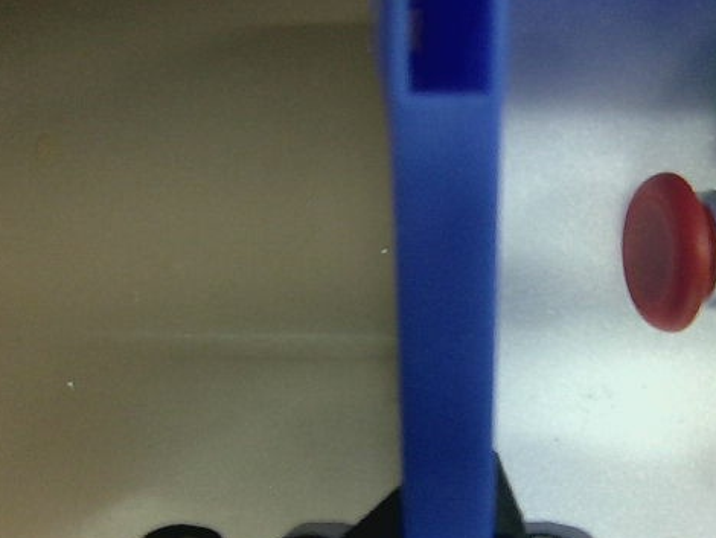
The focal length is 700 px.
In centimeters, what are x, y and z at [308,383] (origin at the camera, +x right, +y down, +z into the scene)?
(-1.9, 4.5, 27.7)

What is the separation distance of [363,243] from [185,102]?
7.9cm

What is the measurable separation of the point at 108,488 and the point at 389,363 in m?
0.13

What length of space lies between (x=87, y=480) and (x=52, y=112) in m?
0.15

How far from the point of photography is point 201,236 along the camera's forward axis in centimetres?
25.8

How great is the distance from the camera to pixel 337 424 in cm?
28.2

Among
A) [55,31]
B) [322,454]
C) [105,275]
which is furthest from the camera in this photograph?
[322,454]

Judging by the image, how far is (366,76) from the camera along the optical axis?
9.45 inches

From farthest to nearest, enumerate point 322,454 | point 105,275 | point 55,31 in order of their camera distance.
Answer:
1. point 322,454
2. point 105,275
3. point 55,31

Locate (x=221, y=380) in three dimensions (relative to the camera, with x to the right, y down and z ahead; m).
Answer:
(-0.053, 0.043, 0.276)

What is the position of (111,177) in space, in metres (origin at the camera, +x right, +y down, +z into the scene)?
(-0.086, -0.032, 0.252)

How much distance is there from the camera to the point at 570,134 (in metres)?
0.19

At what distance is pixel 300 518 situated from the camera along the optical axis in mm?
295

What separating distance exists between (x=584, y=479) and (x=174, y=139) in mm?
178

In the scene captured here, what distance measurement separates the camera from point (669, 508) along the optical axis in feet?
0.73

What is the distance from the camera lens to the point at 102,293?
265 millimetres

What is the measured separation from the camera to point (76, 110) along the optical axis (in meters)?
0.24

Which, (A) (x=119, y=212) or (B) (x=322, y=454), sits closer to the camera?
(A) (x=119, y=212)

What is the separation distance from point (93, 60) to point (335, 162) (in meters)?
0.09

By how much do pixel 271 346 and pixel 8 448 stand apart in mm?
114

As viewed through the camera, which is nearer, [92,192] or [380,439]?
[92,192]

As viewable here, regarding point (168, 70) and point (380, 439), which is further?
point (380, 439)

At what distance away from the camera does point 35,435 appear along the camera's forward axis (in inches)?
11.14
